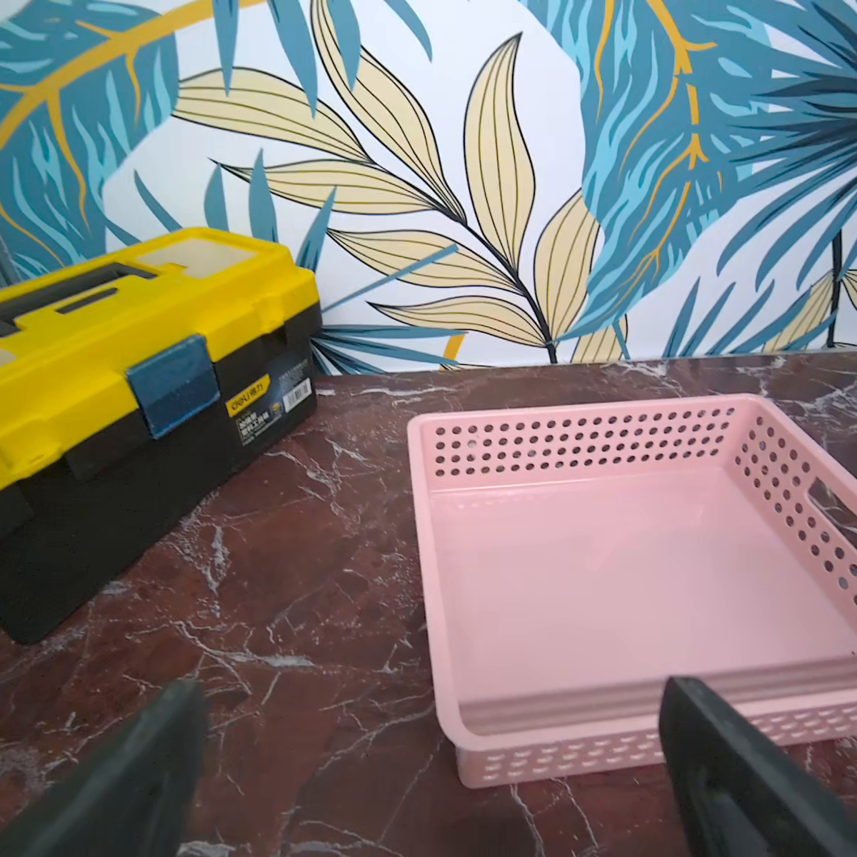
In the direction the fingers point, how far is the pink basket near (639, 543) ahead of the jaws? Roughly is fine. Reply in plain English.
It's 0.27 metres.
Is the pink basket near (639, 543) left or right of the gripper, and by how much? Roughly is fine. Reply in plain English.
My estimate is 0.18 metres to the right.
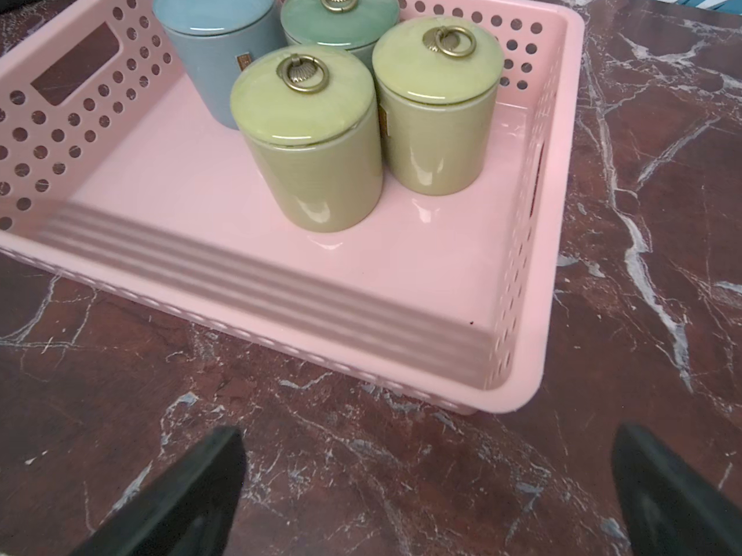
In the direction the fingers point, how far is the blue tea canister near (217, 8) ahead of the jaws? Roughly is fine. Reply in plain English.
It's 0.22 metres.
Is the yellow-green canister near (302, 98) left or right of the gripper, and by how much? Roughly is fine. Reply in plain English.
My estimate is 0.07 metres to the left.
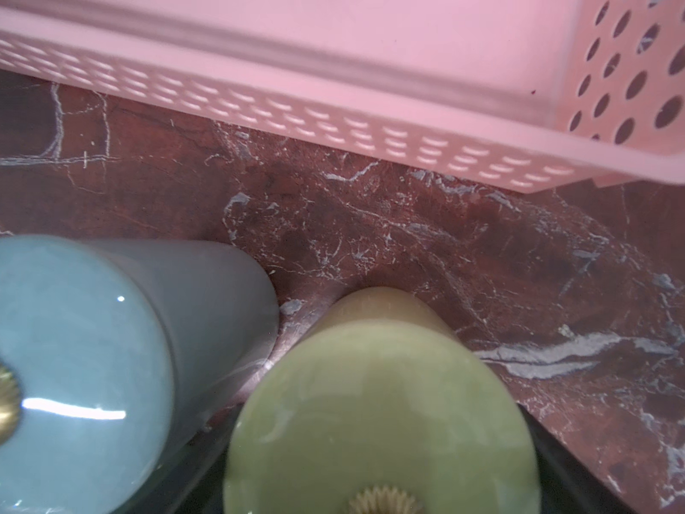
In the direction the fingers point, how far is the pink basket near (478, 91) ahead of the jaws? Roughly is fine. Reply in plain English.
It's 0.11 metres.
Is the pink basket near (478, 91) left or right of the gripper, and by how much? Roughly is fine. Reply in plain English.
My estimate is 0.05 metres to the right.
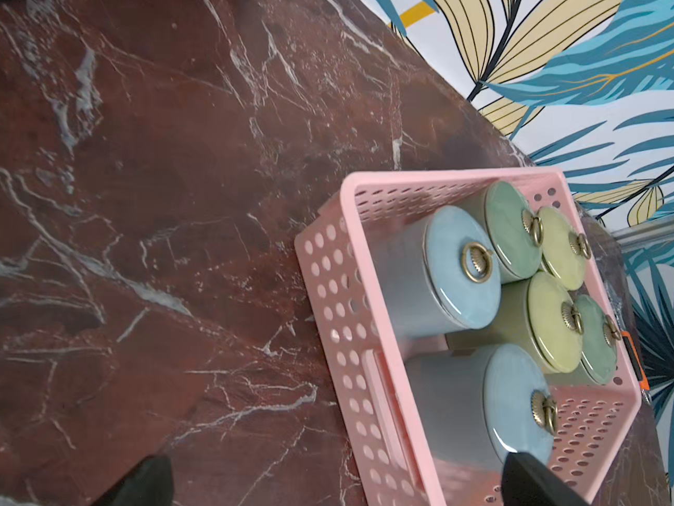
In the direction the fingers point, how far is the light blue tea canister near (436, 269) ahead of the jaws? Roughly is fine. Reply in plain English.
It's 0.13 metres.
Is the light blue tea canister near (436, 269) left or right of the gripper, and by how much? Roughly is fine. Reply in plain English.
My estimate is 0.06 metres to the right.
